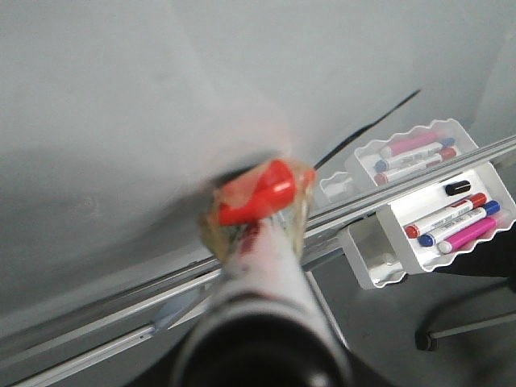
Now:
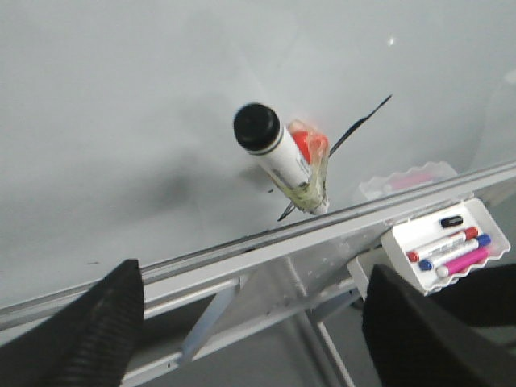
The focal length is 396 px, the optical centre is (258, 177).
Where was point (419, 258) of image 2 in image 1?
[419, 233]
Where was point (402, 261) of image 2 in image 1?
[400, 238]
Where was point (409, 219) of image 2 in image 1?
[410, 193]
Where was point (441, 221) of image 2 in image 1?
[445, 187]
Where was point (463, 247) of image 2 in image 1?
[469, 217]
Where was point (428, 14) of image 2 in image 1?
out of view
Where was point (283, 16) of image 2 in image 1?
out of view
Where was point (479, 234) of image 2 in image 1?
[487, 201]
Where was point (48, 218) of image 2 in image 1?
out of view
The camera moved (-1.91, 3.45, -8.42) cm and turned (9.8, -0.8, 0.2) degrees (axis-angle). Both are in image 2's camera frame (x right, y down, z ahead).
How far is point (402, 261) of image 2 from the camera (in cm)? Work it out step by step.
Same point in image 1: (400, 238)
Lens distortion: small
With the camera's turn undone = (400, 238) rotated by (-9.8, 0.8, -0.2) degrees = (413, 310)
Disparity in y = 310 − 261 = 49 px
Pixels from centre = 310 − 177 = 133 px
Depth = (focal length × move down − pixels from centre × move ahead) ÷ disparity = (396 × 3.45 − 133 × (-8.42)) ÷ 49 = (1366.2 − (-1119.86)) ÷ 49 = 2486.06 ÷ 49 = 50.7 cm
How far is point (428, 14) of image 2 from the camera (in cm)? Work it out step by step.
Same point in image 1: out of view, so can't triangulate
Estimated depth ≈ 15.2 cm
